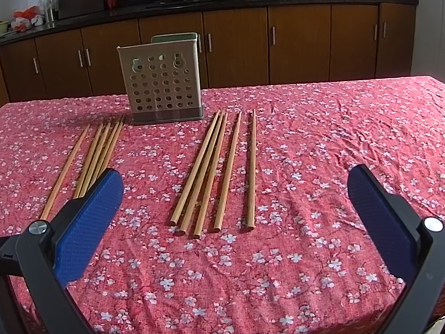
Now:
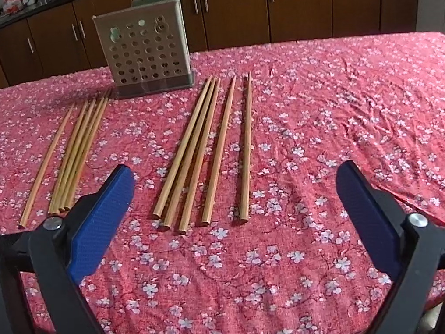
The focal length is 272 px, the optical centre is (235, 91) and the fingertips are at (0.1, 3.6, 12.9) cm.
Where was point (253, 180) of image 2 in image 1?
[257, 197]
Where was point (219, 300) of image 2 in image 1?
[229, 292]
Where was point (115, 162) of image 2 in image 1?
[132, 177]
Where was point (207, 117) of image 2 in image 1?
[217, 145]
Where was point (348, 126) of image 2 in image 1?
[340, 156]
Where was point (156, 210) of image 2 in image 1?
[173, 218]
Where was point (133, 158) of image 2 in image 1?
[150, 175]
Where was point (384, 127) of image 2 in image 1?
[371, 157]
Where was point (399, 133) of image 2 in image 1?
[384, 163]
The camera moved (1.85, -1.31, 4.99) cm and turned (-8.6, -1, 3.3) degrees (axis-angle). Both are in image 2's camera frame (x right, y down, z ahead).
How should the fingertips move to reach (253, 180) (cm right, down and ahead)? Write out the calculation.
Match in image 1: (257, 197)
Lens distortion: too large to triangulate
Depth ≈ 25.3 cm
Right of the camera ≈ 1.7 cm
Down from the camera ≈ 8.6 cm
Offset = (right, down, depth) − fingertips = (1.7, 8.6, 25.3) − (0.1, 3.6, 12.9) = (1.6, 5.0, 12.4) cm
Between the fingers? no
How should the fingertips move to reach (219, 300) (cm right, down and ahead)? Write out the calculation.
Match in image 1: (229, 292)
Lens distortion: too large to triangulate
Depth ≈ 15.2 cm
Right of the camera ≈ -1.2 cm
Down from the camera ≈ 15.1 cm
Offset = (right, down, depth) − fingertips = (-1.2, 15.1, 15.2) − (0.1, 3.6, 12.9) = (-1.3, 11.5, 2.3) cm
Between the fingers? no
